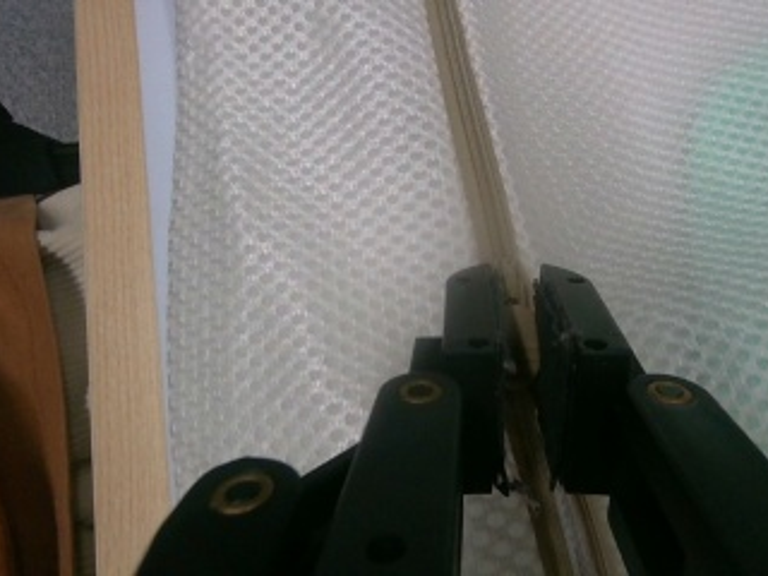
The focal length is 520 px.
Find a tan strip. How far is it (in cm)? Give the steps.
Pixel: (126, 387)
Endpoints: (87, 287), (152, 284)
Size in pixels = √((152 − 87)² + (287 − 284)²) = 65 px
True size ≈ 1.9 cm
Distance = focal length × true size ÷ size in pixels = 520 × 1.9 ÷ 65 = 15.2 cm
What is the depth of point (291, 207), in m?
0.128
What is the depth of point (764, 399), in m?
0.116
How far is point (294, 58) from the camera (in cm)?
15.3
